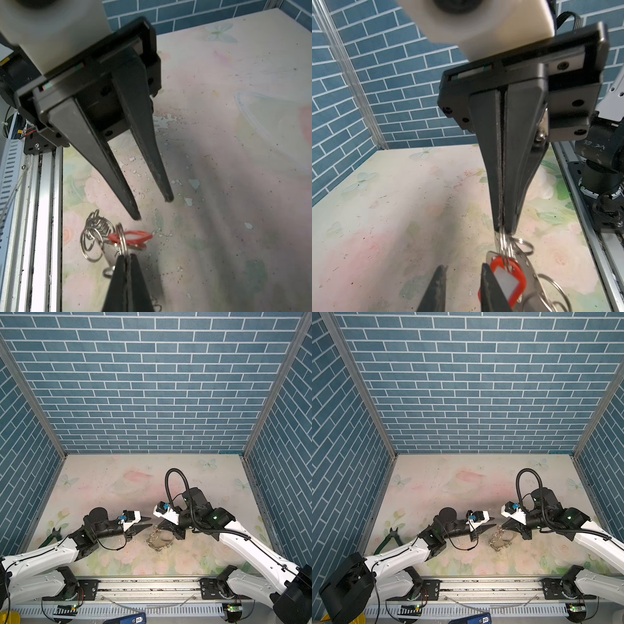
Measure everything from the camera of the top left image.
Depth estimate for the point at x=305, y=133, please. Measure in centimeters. ~41.4 centimeters.
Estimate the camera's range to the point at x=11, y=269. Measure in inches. ~9.6 inches.
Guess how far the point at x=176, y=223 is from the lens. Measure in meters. ~0.304 meters.
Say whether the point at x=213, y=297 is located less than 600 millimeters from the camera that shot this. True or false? True.
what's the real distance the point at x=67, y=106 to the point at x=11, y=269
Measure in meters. ~0.308 meters.
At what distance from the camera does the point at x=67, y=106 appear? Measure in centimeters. ~10.3 centimeters.
